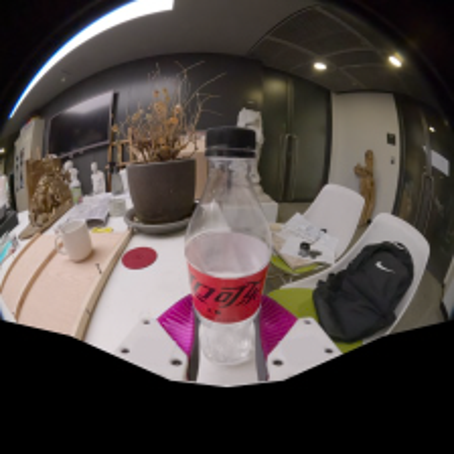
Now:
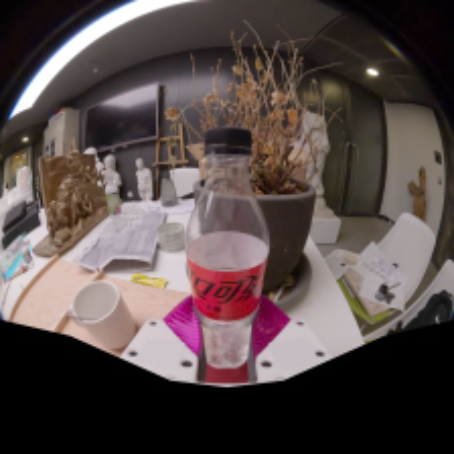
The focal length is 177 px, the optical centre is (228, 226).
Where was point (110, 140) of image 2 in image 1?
[68, 147]
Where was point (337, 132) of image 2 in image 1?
[276, 126]
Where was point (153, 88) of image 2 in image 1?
[108, 95]
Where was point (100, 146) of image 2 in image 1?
[60, 153]
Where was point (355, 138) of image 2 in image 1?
[296, 130]
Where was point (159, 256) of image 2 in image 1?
[109, 220]
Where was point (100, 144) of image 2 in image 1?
[60, 151]
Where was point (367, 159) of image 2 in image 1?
[309, 148]
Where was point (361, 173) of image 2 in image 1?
[302, 161]
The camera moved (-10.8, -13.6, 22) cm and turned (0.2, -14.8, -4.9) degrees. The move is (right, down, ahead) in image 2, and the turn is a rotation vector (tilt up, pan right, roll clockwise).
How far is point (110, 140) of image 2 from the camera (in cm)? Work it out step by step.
In image 1: (68, 147)
Lens distortion: too large to triangulate
Depth by eye ~ 199.4 cm
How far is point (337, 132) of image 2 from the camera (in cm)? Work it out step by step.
In image 1: (276, 126)
Lens distortion: too large to triangulate
Depth by eye ~ 215.3 cm
